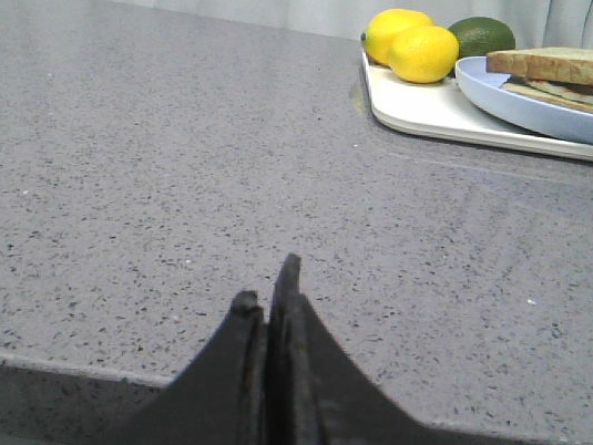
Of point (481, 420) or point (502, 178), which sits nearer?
point (481, 420)

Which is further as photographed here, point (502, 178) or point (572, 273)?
point (502, 178)

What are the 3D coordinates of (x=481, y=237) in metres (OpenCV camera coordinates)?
(0.102, 0.008, 0.306)

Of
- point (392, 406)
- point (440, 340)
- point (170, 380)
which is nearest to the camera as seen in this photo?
point (392, 406)

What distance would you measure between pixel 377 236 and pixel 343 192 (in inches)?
1.93

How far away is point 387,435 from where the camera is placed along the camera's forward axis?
0.226 ft

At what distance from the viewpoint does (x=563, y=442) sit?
19.0cm

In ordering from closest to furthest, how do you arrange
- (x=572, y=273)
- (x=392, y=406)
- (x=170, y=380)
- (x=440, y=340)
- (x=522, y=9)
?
(x=392, y=406), (x=170, y=380), (x=440, y=340), (x=572, y=273), (x=522, y=9)

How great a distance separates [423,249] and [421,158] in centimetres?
12.8

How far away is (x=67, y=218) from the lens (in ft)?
0.86

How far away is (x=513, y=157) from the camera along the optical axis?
42.4 centimetres

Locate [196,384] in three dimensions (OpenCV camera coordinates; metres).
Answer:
(-0.014, 0.023, 0.079)

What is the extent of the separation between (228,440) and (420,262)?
220mm

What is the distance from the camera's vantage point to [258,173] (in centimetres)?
33.6

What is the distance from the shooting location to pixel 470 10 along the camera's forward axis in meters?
0.73

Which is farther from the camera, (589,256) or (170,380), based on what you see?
(589,256)

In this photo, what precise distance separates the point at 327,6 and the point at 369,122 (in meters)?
0.35

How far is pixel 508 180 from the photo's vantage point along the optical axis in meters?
0.38

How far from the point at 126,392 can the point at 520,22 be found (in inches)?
28.51

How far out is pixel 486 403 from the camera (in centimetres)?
20.0

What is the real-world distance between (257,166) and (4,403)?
0.20 meters

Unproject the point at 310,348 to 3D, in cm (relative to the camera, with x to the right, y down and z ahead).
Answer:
(0.2, 2.2, 9.5)

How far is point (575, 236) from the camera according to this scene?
12.76 inches
